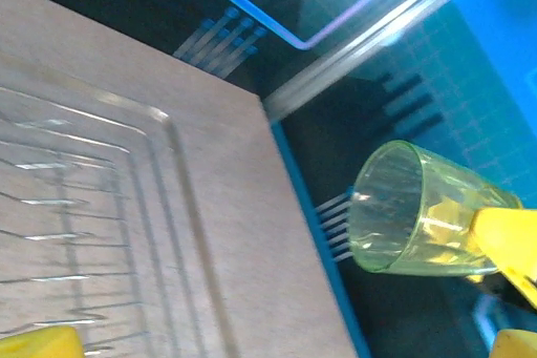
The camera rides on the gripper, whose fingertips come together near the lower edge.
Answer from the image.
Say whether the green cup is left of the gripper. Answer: no
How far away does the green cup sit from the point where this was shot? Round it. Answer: 20 centimetres
